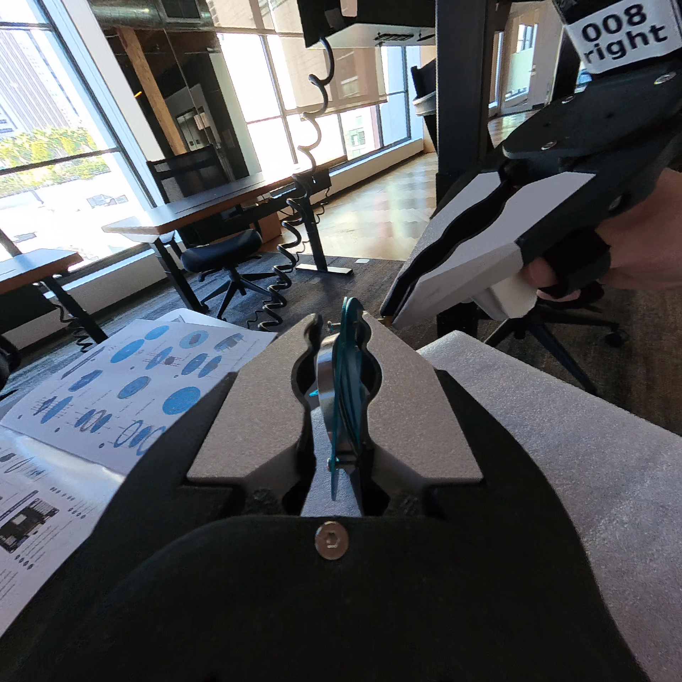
Depth comparison of the spot at pixel x=113, y=161 and the spot at pixel x=296, y=299: the farther is the spot at pixel x=113, y=161.
The depth of the spot at pixel x=457, y=372 is 0.8 feet.
The spot at pixel x=476, y=105 has a depth from the camera of 1.4 feet.
From the viewpoint of this photo, the spot at pixel x=313, y=274 is 7.7 feet away.
